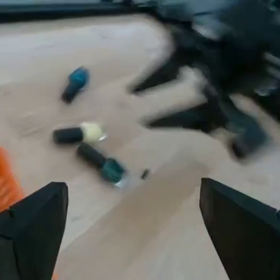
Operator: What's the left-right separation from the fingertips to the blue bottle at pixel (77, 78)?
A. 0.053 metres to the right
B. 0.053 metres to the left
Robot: B
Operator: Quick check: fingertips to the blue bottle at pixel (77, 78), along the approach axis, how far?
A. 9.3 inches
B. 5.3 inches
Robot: A
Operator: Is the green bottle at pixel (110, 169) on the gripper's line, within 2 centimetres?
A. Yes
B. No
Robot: B
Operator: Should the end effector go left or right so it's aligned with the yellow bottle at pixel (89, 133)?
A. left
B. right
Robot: A
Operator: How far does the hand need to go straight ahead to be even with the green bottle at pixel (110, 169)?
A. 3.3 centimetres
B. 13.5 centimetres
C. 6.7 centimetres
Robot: B
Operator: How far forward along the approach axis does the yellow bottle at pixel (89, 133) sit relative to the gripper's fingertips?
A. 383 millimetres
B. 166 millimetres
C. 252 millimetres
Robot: B
